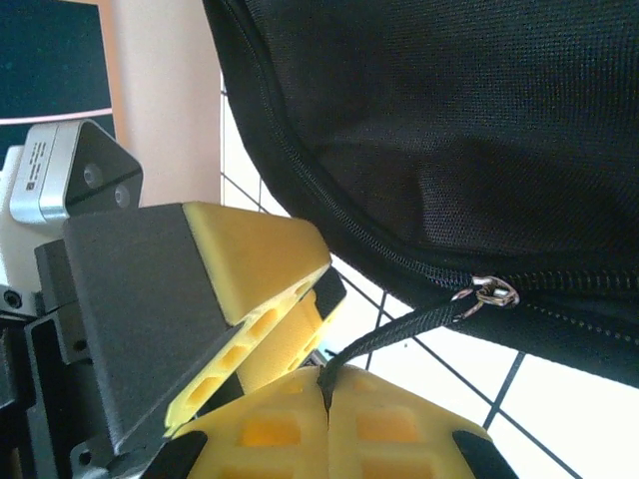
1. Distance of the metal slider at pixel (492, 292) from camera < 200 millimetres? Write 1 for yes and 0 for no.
1
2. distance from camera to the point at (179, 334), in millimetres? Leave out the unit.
82
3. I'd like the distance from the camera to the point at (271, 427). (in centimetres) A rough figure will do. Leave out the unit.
7
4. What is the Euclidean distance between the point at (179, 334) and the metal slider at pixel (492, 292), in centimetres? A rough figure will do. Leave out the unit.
8
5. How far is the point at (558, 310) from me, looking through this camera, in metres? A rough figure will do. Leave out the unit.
0.10
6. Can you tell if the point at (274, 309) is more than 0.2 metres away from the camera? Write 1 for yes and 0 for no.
0
